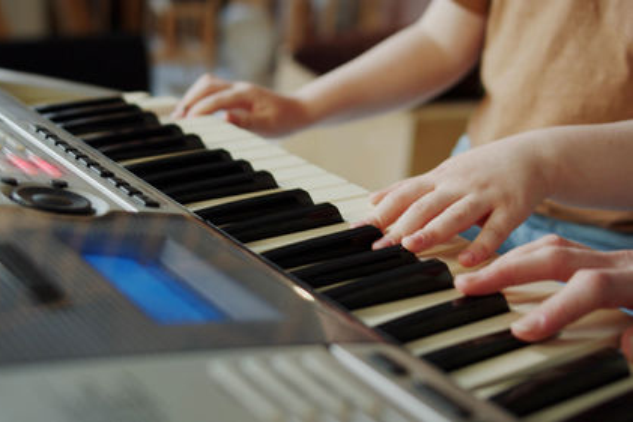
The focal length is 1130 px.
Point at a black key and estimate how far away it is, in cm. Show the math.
Pixel: (445, 317)
Opposite edges: (376, 329), (507, 301)
Size in pixels = √((507 − 376)² + (329 − 301)²) = 134 px
Real size ≈ 8.0 cm
Depth = focal length × real size / size in pixels = 1130 × 8.0 / 134 = 67.5 cm
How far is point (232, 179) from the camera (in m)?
0.864
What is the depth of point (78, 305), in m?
0.614
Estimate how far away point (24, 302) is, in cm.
60.5
